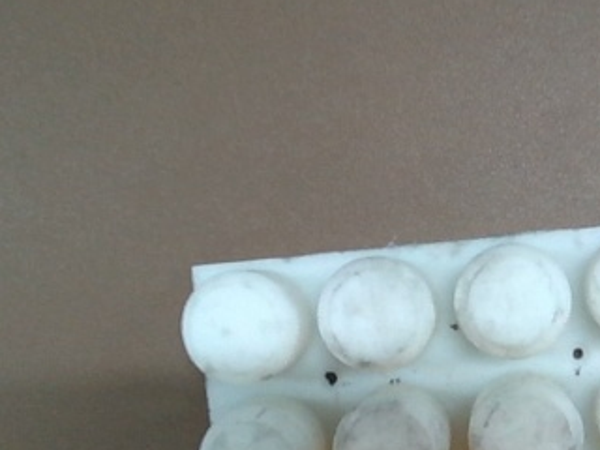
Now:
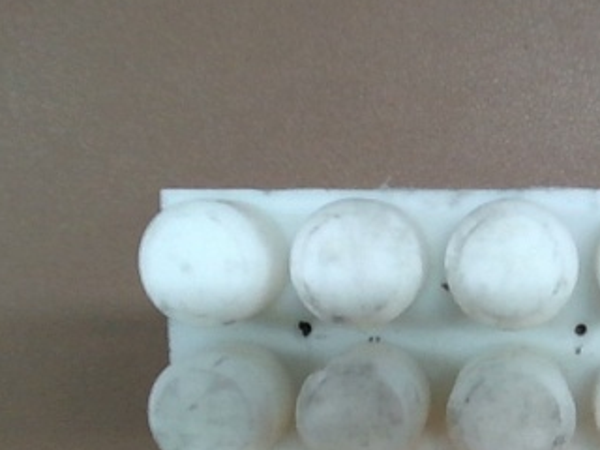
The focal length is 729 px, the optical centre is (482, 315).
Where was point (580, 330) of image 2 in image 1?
[577, 354]
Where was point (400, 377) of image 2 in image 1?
[424, 411]
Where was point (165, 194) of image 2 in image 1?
[197, 269]
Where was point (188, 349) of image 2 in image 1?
[230, 405]
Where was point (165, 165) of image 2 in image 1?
[193, 244]
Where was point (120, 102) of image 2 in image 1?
[151, 191]
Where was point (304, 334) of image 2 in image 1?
[331, 383]
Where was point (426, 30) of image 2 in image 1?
[418, 107]
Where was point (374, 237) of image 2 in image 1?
[391, 289]
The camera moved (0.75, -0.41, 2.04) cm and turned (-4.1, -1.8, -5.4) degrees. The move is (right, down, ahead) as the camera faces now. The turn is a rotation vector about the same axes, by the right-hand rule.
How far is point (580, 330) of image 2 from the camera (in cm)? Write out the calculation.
Same point in image 1: (577, 354)
Lens distortion: small
Without the rotation = (577, 354) rotated by (4.1, 1.8, 5.4) degrees = (599, 312)
Shift in x = 599 - 580 = 19 px
Pixels from centre = 599 - 482 = 117 px
Depth = (focal length × move right - pixels from centre × move ahead) / shift = (729 × 0.75 - 117 × 2.04) / 19 = (546.75 - 238.68) / 19 = 308.07 / 19 = 16.2 cm
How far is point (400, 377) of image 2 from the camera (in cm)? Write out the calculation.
Same point in image 1: (424, 411)
Lens distortion: small
Without the rotation = (424, 411) rotated by (4.1, 1.8, 5.4) degrees = (441, 354)
Shift in x = 441 - 400 = 41 px
Pixels from centre = 441 - 482 = -41 px
Depth = (focal length × move right - pixels from centre × move ahead) / shift = (729 × 0.75 - (-41) × 2.04) / 41 = (546.75 - (-83.64)) / 41 = 630.39 / 41 = 15.4 cm
